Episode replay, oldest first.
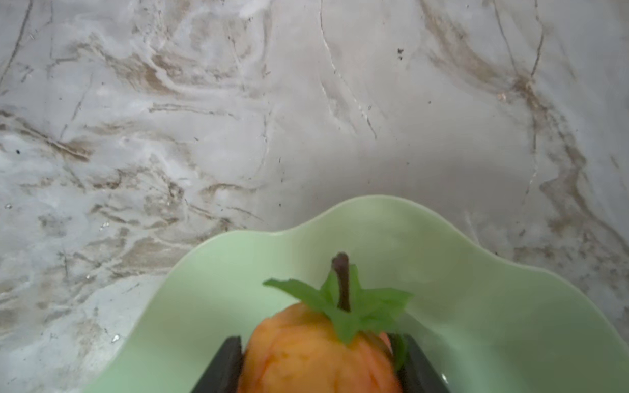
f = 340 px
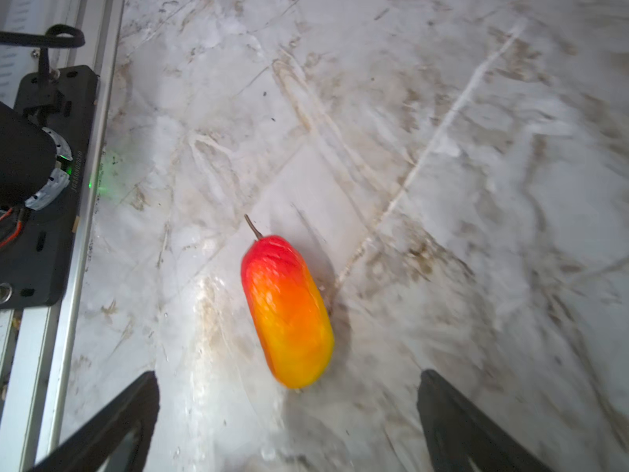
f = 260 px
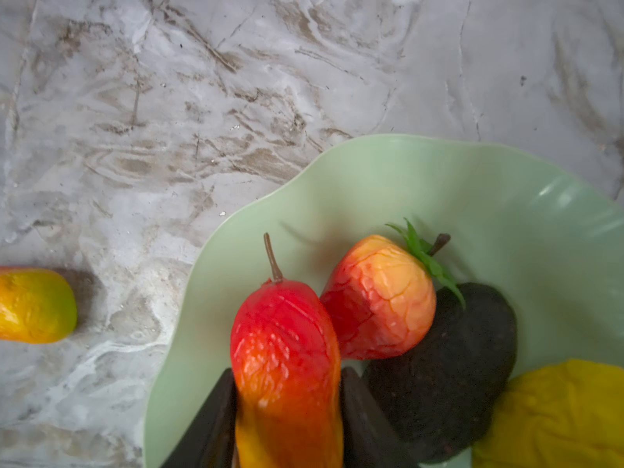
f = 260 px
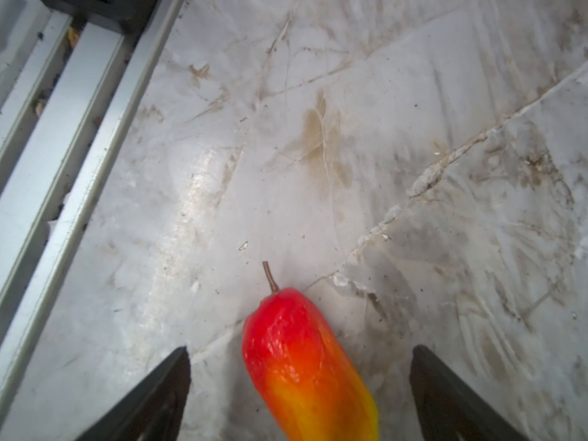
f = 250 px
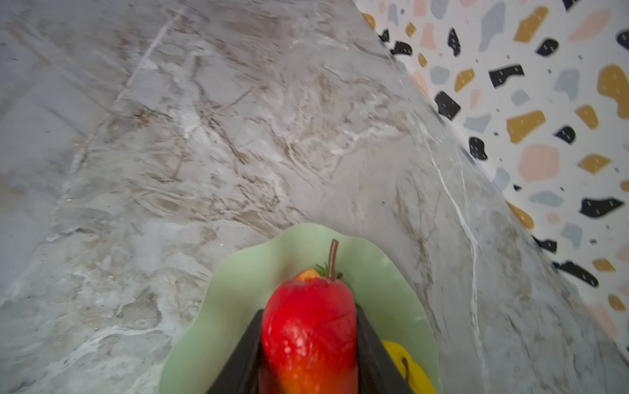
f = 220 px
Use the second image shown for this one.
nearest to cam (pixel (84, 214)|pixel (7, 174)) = Pixel (7, 174).
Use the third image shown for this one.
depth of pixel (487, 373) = 12.0 cm.
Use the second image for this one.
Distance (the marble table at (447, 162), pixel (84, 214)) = 28.2 cm.
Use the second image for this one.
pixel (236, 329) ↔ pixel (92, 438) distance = 11.4 cm.
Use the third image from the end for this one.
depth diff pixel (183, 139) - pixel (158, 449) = 7.7 cm.
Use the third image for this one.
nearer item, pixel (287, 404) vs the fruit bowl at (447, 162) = Pixel (287, 404).
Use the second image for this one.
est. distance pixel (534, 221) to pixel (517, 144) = 5.5 cm.
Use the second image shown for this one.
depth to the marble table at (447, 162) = 20.2 cm.
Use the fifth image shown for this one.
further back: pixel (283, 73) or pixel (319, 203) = Pixel (283, 73).
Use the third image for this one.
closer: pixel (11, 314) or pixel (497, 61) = Pixel (11, 314).
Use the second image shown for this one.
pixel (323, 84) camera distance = 22.2 cm.
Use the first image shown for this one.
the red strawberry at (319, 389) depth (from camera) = 7.8 cm.
